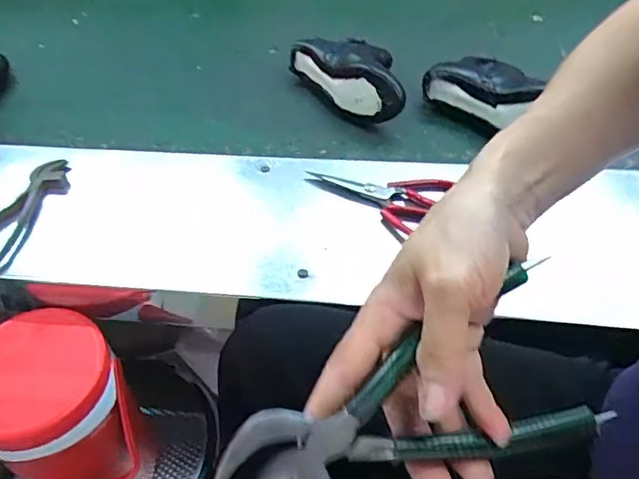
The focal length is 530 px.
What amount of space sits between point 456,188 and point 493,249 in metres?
0.042

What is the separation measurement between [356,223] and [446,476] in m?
0.399

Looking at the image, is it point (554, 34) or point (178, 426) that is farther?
point (554, 34)

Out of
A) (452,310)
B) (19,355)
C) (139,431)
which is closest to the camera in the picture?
(452,310)

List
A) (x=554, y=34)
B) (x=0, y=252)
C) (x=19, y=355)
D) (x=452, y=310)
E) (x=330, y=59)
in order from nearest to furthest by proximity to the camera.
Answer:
1. (x=452, y=310)
2. (x=19, y=355)
3. (x=0, y=252)
4. (x=330, y=59)
5. (x=554, y=34)

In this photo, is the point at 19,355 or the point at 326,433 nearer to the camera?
the point at 326,433

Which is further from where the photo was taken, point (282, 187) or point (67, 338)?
point (282, 187)

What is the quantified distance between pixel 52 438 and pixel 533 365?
0.445 meters

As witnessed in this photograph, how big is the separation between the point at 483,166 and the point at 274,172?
1.346 ft

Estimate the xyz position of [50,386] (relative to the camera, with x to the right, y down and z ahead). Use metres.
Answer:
(-0.255, 0.139, 0.491)

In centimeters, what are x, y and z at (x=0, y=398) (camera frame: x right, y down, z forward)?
(-29.9, 14.9, 48.4)

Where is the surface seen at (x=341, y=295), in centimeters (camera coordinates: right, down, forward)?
(2.6, 6.7, 63.8)

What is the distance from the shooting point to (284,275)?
0.661m

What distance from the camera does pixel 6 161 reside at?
2.232ft

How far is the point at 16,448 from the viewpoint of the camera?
1.546 ft

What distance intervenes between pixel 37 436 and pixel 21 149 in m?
0.401

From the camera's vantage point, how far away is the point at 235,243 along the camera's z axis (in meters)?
0.660

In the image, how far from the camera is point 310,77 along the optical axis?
84.1 cm

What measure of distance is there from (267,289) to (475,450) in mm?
426

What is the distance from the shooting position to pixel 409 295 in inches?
10.09

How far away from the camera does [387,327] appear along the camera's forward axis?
258 millimetres

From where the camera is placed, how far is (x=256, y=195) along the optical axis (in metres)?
0.658

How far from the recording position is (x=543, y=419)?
269mm
